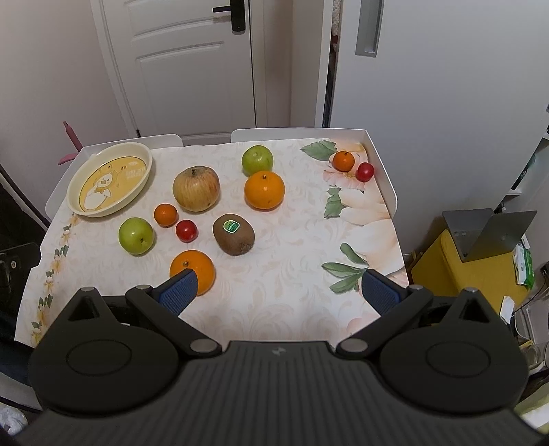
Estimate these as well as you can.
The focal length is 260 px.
Input: How wide is the kiwi near [233, 233], so I know how far to open the claw? Use centimeters. Roughly is fine. Answer in JSON.
Output: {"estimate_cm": 5}
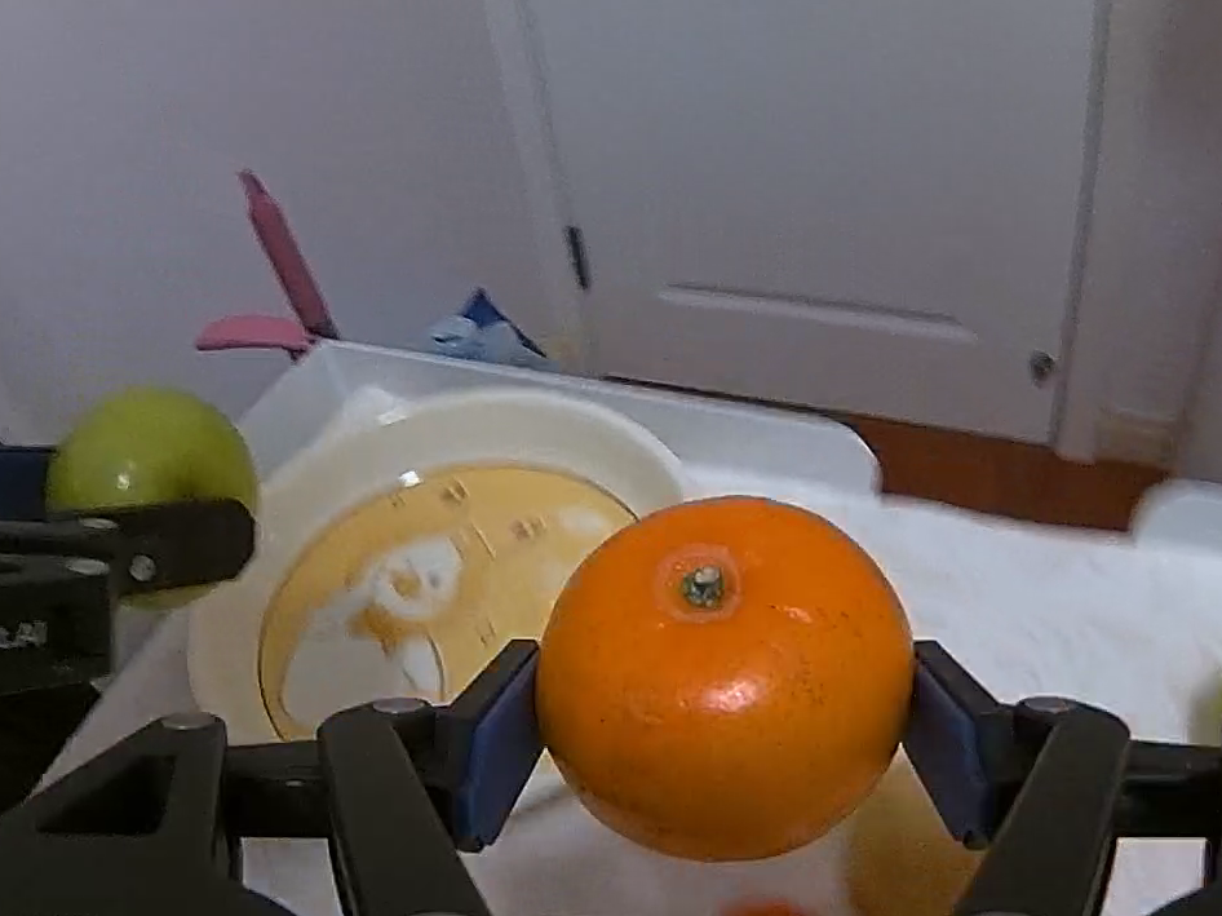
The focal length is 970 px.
Input: How wide is the orange near [729, 654], so I know how far to open the claw? Use centimeters. Roughly is fine. Answer in JSON.
Output: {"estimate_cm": 5}
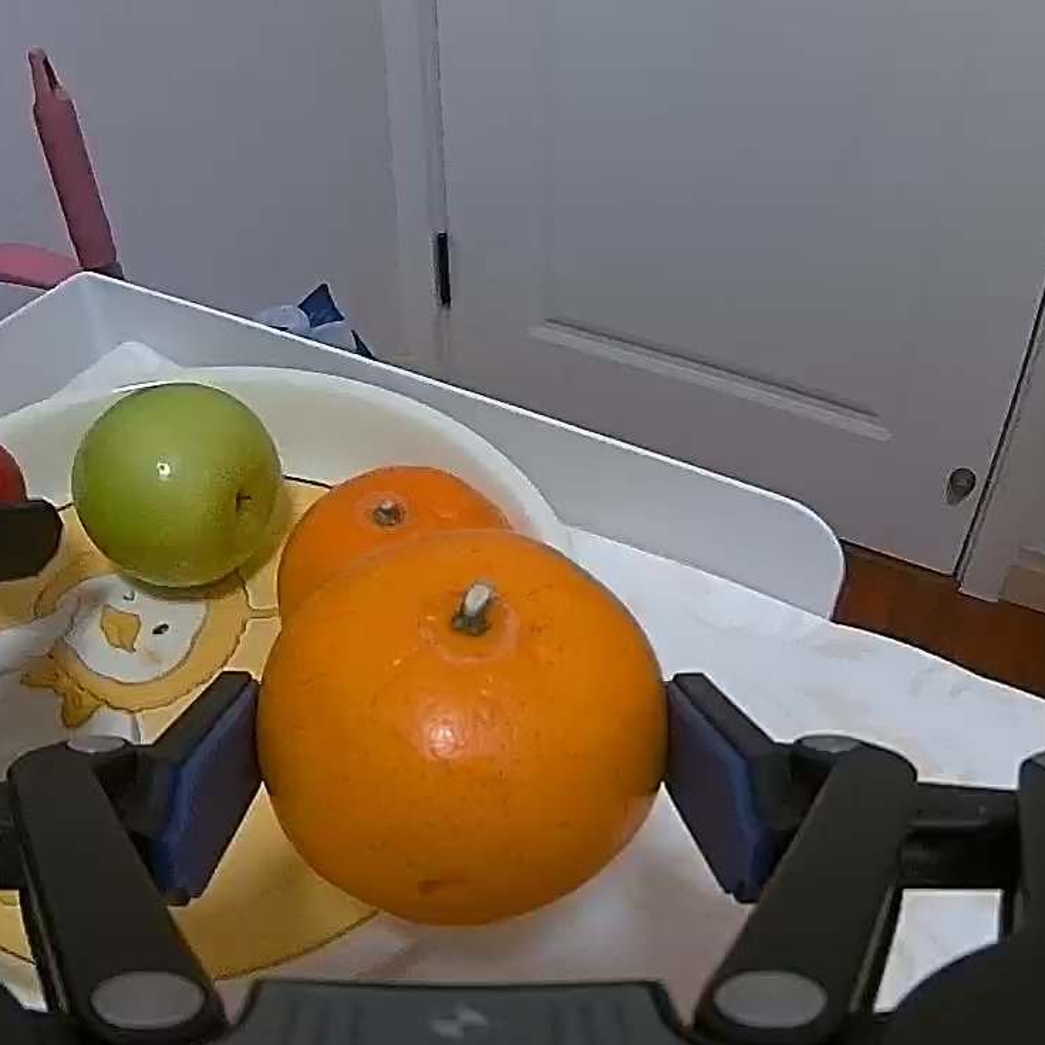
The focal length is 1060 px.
Input: How wide is the green fruit near [175, 482], so I know how far to open the claw? Use centimeters. Roughly is fine. Answer in JSON.
Output: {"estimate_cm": 5}
